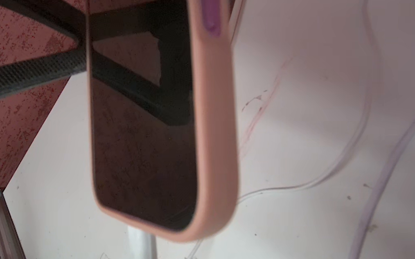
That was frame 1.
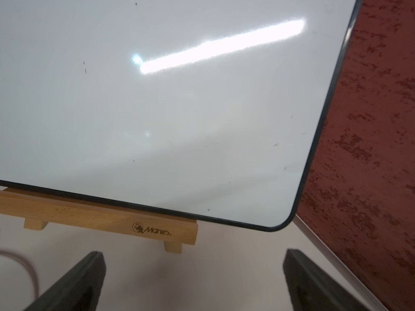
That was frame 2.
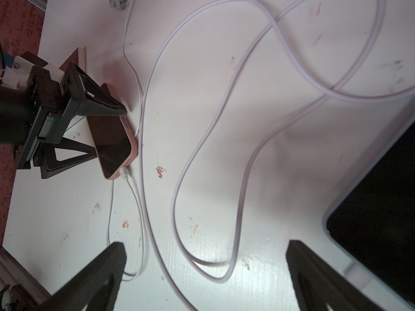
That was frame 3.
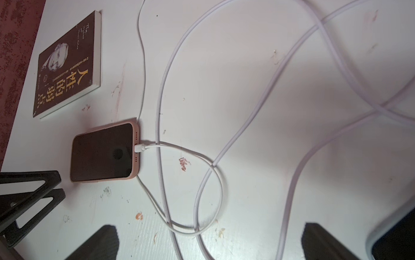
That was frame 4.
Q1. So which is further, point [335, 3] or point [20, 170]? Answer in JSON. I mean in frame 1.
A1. {"result": "point [20, 170]"}

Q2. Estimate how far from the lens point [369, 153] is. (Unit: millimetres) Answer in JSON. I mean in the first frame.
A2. {"result_mm": 218}

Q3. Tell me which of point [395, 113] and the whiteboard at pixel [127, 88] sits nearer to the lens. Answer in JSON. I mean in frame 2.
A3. {"result": "whiteboard at pixel [127, 88]"}

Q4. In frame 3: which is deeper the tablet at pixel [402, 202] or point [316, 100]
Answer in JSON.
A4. {"result": "point [316, 100]"}

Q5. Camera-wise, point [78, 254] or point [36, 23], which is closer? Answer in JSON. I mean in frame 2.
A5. {"result": "point [36, 23]"}

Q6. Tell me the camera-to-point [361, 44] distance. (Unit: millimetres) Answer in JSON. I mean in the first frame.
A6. {"result_mm": 256}

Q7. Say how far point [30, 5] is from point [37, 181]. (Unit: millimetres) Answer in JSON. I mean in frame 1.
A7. {"result_mm": 400}

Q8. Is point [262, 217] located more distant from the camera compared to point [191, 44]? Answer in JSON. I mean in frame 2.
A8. {"result": true}

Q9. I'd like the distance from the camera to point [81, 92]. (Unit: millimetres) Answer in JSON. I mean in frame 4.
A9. {"result_mm": 362}

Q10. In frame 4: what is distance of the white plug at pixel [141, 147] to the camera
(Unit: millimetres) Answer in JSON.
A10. {"result_mm": 271}

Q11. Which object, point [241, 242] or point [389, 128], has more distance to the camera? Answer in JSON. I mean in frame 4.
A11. {"result": "point [241, 242]"}

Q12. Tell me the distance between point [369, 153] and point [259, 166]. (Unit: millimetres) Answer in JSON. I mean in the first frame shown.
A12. {"result_mm": 73}

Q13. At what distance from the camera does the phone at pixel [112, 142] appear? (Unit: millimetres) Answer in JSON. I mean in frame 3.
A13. {"result_mm": 270}

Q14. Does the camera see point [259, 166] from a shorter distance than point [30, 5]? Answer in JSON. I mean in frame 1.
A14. {"result": false}

